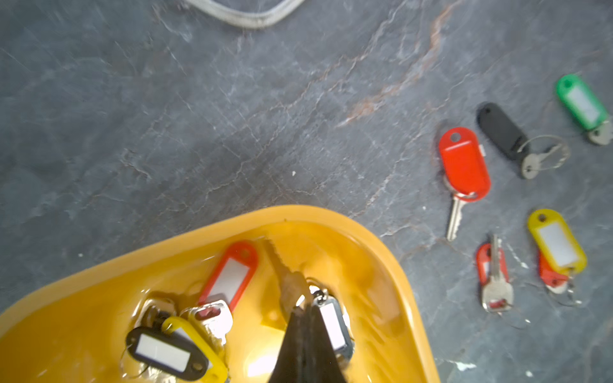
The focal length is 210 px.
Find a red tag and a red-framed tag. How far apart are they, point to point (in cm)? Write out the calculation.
Red tag: at (467, 173), depth ≈ 14.7 cm
Red-framed tag: at (235, 270), depth ≈ 13.2 cm
Difference across the image ≈ 16.5 cm
Depth difference = 14.7 - 13.2 = 1.5 cm
Total distance = √(difference across the image² + depth difference²) = √(16.5² + 1.5²) = 16.6 cm
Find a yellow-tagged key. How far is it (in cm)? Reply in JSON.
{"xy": [550, 226], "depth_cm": 16.2}
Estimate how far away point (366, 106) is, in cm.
15.1
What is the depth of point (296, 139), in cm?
14.4
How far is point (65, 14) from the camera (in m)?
0.128
